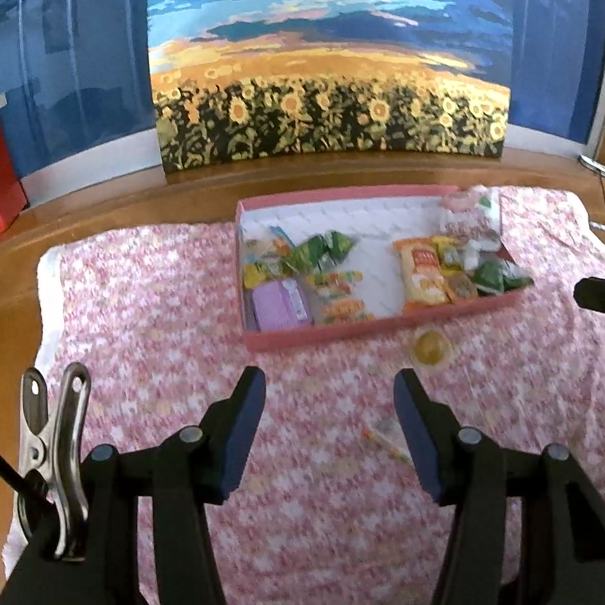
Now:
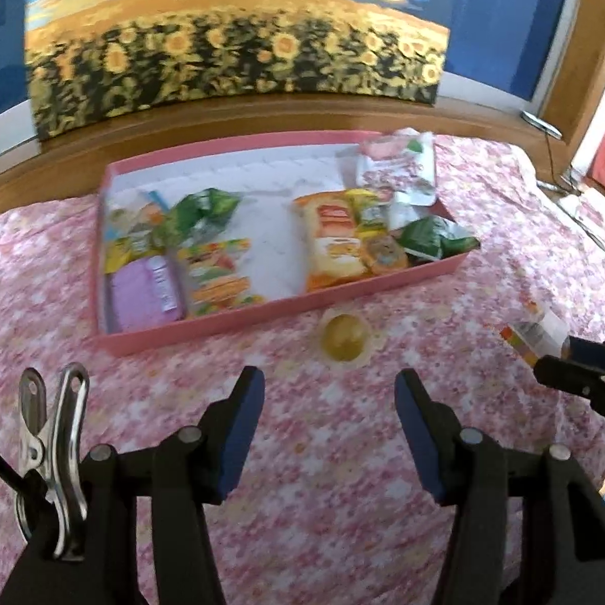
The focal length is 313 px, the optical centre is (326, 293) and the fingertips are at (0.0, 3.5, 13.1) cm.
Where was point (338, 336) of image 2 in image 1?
[426, 347]
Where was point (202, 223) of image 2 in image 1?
[325, 257]
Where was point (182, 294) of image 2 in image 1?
[310, 308]
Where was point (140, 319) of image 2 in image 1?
[278, 324]
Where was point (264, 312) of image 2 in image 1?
[372, 326]
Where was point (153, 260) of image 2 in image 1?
[286, 282]
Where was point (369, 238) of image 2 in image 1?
[450, 276]
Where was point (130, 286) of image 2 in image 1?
[269, 300]
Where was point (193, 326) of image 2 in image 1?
[320, 332]
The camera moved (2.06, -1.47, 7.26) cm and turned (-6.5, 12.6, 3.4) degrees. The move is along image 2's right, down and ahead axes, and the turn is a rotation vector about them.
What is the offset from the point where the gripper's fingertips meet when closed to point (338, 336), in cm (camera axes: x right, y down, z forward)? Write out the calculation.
Match in image 1: (426, 347)
Lens distortion: small
Corrected for the turn = (426, 347) rotated by (6.5, -12.6, -3.4) degrees = (355, 306)
Shift in y = 306 - 336 = -30 px
Pixels from centre = 306 - 293 = 13 px
Depth = (focal length · move down - pixels from centre · move ahead) / shift = (313 · (-1.47) - 13 · 7.26) / (-30) = (-460.11 - 94.38) / (-30) = -554.49 / (-30) = 18.5 cm
Right of the camera = (x - centre x) · depth / focal length = (338 - 326) · 18.5 / 313 = 0.7 cm
Down from the camera = (y - centre y) · depth / focal length = (336 - 293) · 18.5 / 313 = 2.5 cm
From the fingertips = (right, down, depth) - fingertips = (0.7, 2.5, 18.5) - (0.0, 3.5, 13.1) = (0.7, -1.0, 5.4) cm
Between the fingers? no
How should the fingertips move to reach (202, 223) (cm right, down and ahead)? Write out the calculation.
Match in image 1: (325, 257)
Lens distortion: too large to triangulate
Depth ≈ 19.9 cm
Right of the camera ≈ -8.6 cm
Down from the camera ≈ -4.8 cm
From the fingertips = (right, down, depth) - fingertips = (-8.6, -4.8, 19.9) - (0.0, 3.5, 13.1) = (-8.6, -8.3, 6.8) cm
Between the fingers? no
